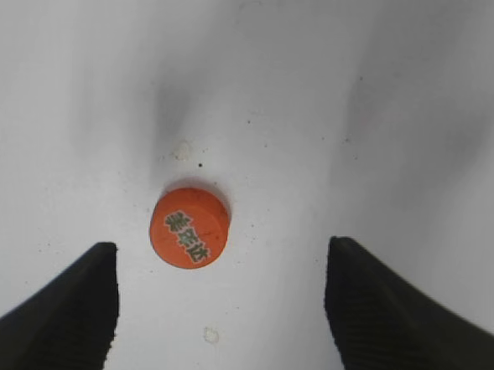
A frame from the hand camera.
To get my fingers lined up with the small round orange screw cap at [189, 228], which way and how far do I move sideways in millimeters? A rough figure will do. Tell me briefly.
Approximately 11 mm to the left.
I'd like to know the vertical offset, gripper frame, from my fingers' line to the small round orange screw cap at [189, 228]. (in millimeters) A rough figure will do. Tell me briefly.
Looks like 2 mm up.
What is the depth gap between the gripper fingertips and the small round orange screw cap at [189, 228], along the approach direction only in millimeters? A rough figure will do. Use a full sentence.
The small round orange screw cap at [189, 228] is 22 mm ahead.
